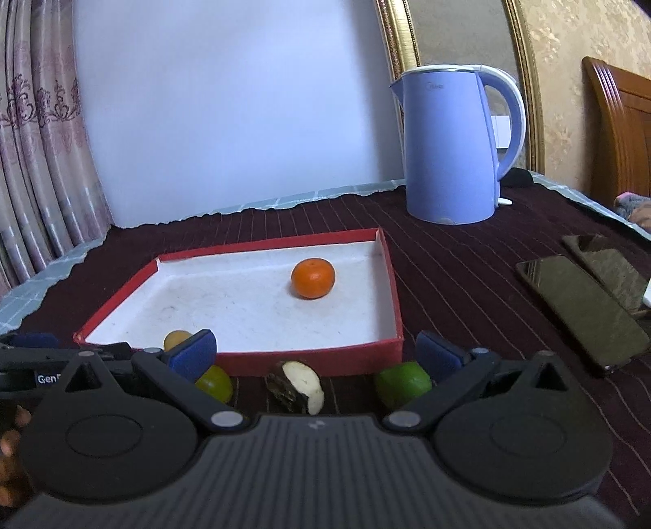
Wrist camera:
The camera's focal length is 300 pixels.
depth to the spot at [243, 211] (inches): 24.2
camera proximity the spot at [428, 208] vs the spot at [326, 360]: spot at [326, 360]
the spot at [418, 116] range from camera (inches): 14.8
